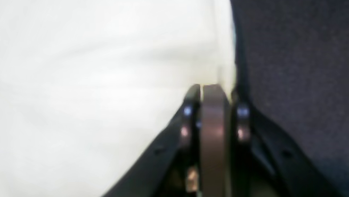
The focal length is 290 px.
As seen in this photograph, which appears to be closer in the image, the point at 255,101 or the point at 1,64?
the point at 255,101

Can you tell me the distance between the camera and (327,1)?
0.117 metres

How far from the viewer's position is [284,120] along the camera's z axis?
118mm

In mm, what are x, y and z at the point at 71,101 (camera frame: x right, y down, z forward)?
(-50, 2, 156)

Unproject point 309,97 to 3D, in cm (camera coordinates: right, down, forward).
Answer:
(5.6, -0.1, 11.5)

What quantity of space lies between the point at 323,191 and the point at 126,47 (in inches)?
4.33

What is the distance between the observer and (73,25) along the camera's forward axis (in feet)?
0.517

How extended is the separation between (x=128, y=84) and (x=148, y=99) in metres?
0.013

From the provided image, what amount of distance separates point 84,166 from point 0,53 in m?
0.076

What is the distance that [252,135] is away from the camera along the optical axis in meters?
0.088

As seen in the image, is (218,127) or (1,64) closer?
(218,127)

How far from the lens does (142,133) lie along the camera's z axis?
141 mm

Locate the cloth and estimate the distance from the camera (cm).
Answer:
[40, 70], 16.2 cm

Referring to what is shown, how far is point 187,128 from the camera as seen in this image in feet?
0.303

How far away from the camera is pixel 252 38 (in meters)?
0.126

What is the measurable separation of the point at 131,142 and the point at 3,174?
7.4cm

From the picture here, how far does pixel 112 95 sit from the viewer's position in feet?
0.487

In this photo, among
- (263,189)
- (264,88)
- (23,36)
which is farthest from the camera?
(23,36)
